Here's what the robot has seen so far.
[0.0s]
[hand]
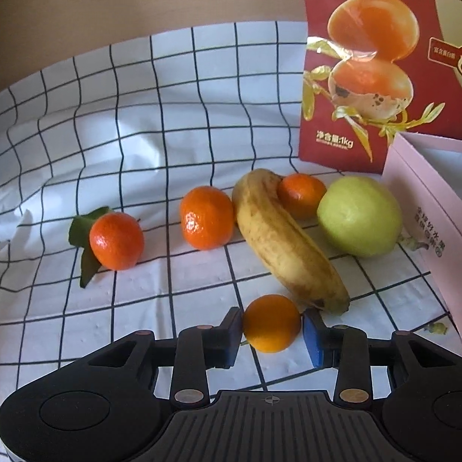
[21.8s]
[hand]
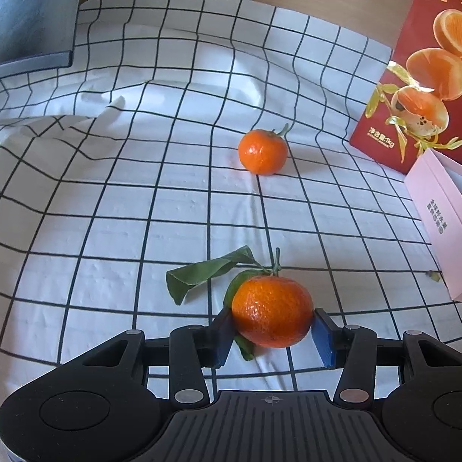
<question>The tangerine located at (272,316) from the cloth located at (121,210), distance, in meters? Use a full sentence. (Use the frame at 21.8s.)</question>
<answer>In the real scene, the tangerine located at (272,316) and the cloth located at (121,210) are separated by 0.152 metres, point to point.</answer>
